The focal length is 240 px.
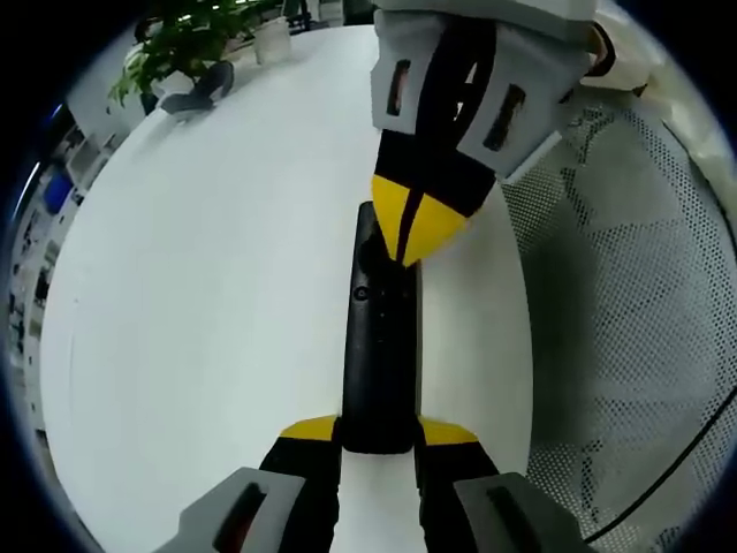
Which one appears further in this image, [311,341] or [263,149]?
[263,149]

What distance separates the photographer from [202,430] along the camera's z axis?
116mm

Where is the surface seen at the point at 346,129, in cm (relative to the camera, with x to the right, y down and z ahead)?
(-3.7, -17.4, 20.9)

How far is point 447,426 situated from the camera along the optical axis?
3.53 inches

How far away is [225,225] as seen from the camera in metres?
0.169

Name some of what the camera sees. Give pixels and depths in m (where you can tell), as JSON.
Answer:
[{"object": "potted plant", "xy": [173, 46]}, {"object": "white table", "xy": [207, 298], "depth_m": 0.147}, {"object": "white mesh chair", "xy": [628, 347]}, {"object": "long black remote", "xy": [380, 356], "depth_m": 0.128}, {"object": "small round button", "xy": [362, 293], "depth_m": 0.139}]

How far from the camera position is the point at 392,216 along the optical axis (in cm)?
11.2

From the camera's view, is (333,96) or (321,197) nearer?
(321,197)

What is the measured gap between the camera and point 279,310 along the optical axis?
146 mm

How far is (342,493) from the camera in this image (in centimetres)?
10.8

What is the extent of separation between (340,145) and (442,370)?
0.211m

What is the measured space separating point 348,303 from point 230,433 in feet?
0.387

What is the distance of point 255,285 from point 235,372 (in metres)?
0.061

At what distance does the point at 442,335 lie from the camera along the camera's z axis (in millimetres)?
142

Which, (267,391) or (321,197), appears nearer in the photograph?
(267,391)

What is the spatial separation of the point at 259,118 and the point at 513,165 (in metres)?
0.327

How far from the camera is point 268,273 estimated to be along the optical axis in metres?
0.154

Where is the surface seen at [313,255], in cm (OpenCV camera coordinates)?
(-4.5, -2.8, 15.8)
